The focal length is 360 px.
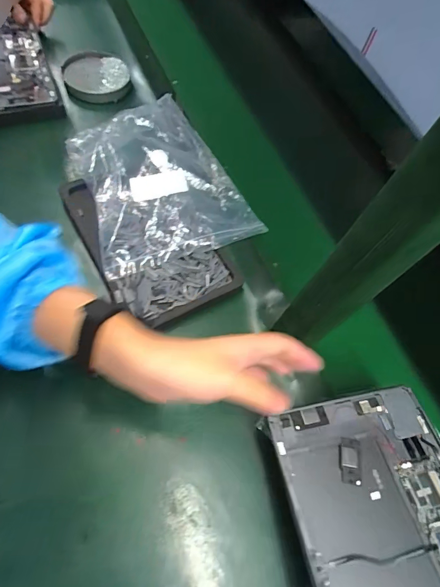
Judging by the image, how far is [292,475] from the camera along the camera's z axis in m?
0.329

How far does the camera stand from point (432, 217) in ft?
0.710

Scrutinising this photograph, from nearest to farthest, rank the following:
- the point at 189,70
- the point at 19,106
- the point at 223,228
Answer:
1. the point at 223,228
2. the point at 19,106
3. the point at 189,70

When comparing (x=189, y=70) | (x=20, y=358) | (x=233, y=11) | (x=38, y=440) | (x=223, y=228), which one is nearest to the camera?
(x=20, y=358)

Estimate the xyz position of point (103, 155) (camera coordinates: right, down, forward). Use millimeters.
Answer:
(-156, -184, 482)

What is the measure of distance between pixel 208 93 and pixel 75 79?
23.6 centimetres

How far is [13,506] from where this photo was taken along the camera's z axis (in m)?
0.347

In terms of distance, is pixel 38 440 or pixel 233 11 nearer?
pixel 38 440

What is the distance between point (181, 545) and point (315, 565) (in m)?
0.130

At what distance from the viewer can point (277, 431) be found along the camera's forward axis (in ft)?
1.159

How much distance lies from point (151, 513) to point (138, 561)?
4.0 cm

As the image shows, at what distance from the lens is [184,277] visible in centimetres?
45.7

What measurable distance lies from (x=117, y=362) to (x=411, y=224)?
0.223 m

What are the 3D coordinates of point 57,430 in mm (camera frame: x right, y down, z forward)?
(-173, 146, 385)

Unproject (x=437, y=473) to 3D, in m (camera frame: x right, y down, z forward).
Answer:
(0.209, 0.172, 0.345)

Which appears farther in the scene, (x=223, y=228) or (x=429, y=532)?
(x=223, y=228)

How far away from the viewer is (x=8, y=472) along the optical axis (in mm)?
360

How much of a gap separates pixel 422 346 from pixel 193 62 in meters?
0.734

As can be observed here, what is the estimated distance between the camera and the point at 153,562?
340 mm

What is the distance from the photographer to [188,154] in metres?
0.547

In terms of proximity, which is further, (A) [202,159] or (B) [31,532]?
(A) [202,159]

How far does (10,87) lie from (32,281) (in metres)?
0.433

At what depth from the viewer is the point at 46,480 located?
14.34 inches
